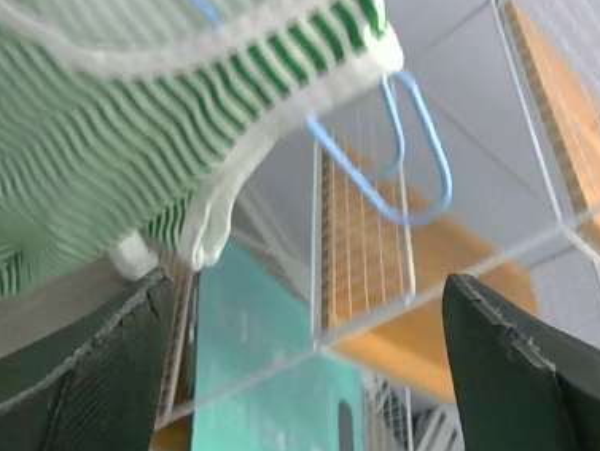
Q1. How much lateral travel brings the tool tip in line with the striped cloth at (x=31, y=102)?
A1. Left: 5.6 inches

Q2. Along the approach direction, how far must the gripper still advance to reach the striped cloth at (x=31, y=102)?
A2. About 6.1 inches

